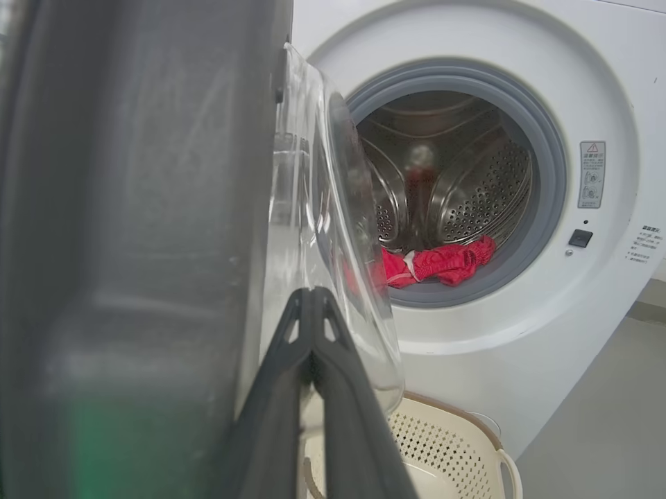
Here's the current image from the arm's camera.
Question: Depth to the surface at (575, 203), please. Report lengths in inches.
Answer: 17.0 in.

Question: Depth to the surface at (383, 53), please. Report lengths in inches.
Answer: 16.1 in.

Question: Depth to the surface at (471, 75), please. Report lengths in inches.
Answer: 15.6 in.

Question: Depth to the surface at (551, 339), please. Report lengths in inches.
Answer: 19.3 in.

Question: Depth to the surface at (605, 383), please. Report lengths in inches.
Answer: 35.7 in.

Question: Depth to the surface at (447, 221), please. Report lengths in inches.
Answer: 32.0 in.

